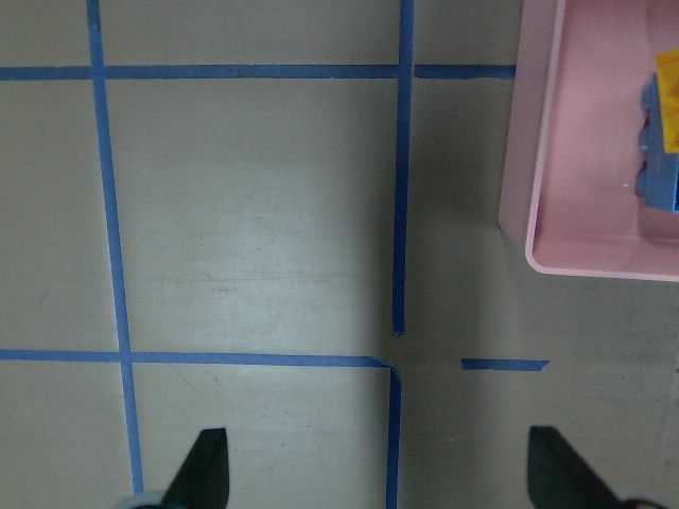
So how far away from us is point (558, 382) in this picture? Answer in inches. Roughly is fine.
17 inches

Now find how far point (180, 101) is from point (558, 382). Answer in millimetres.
392 millimetres

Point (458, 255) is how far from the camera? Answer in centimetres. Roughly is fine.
41 centimetres

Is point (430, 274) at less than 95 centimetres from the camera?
yes

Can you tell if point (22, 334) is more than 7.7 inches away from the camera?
yes

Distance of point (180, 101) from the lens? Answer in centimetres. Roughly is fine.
39 centimetres

